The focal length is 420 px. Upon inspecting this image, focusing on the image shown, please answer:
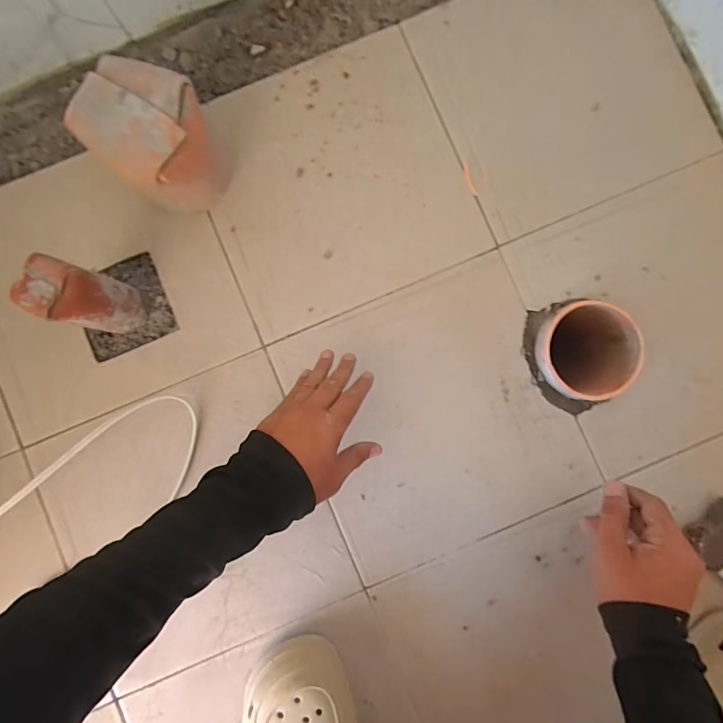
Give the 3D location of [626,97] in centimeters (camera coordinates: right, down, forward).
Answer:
(31.4, -31.3, 50.1)

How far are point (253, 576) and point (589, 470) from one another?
400 mm

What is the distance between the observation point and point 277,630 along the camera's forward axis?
476mm

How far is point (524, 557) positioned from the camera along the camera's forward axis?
18.82 inches

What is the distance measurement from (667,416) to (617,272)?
17.5 centimetres

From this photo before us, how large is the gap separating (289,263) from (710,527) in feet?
1.790

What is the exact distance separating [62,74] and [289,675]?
2.317ft

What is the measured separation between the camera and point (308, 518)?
18.83 inches

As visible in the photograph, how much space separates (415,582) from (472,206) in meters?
0.438

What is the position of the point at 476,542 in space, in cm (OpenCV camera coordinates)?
(13.0, 20.5, 47.9)

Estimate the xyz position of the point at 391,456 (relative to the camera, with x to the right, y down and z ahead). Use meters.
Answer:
(0.035, 0.109, 0.485)

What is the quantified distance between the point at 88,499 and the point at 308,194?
0.425 meters

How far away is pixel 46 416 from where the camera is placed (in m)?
0.496

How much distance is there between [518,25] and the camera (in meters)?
0.508

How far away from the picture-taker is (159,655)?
0.473 m

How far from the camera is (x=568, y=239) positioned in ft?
1.635

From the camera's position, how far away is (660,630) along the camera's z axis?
328 mm

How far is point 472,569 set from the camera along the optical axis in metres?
0.477
